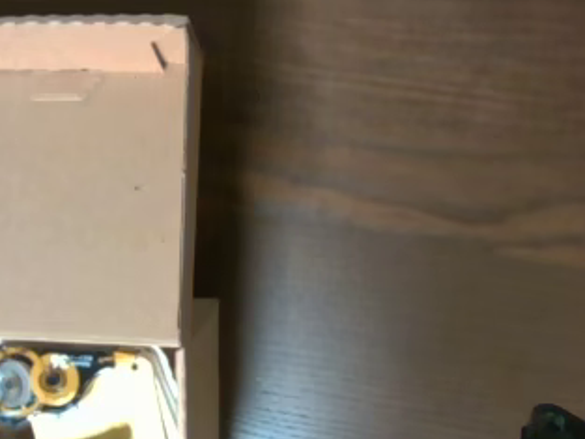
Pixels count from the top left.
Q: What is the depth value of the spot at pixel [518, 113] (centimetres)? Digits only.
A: 34.9
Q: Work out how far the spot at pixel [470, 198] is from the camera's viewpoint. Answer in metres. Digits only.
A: 0.355
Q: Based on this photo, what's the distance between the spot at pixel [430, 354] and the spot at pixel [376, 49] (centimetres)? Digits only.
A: 18.0
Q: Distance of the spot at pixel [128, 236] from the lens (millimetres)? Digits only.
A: 275
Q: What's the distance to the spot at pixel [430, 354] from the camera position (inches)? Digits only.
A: 14.4
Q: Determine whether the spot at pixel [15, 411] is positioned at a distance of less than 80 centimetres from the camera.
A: Yes
